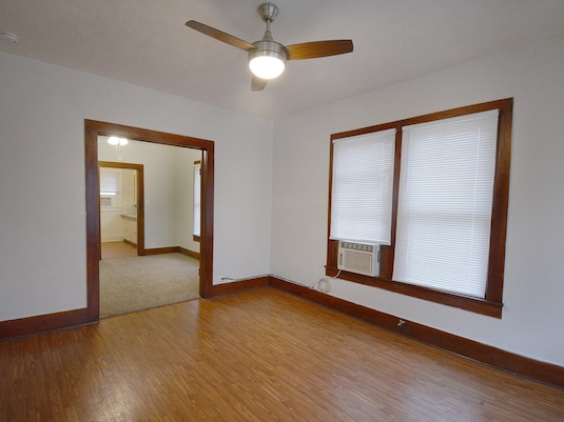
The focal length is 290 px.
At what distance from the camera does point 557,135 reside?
89.8 inches

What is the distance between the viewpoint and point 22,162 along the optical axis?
8.75ft

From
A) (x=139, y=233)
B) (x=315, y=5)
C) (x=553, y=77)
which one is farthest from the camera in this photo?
(x=139, y=233)

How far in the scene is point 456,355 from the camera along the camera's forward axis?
2.69 m

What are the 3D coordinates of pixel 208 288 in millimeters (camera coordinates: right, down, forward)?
(-1038, 1094, 3967)

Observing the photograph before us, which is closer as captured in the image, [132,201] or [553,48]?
[553,48]

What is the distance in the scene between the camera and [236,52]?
99.1 inches

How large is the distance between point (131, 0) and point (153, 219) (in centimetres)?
561

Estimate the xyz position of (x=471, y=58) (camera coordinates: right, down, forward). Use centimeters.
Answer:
(168, -136, 264)

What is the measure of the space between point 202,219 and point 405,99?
2894 mm

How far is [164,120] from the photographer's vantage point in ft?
11.7

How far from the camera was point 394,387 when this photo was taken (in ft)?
7.10

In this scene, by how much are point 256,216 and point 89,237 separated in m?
2.28

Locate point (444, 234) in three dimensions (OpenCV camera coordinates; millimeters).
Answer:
(1562, 226, 2823)

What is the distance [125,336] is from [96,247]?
1.00 m

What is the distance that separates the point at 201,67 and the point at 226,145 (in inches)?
55.7

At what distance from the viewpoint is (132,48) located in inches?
97.9

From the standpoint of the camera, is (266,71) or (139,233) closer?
(266,71)

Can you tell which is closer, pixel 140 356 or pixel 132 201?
pixel 140 356

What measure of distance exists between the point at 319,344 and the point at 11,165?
3.38 meters

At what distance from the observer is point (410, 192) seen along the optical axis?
306cm

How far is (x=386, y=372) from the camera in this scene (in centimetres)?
237

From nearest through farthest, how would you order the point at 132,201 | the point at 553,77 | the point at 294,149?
the point at 553,77 < the point at 294,149 < the point at 132,201
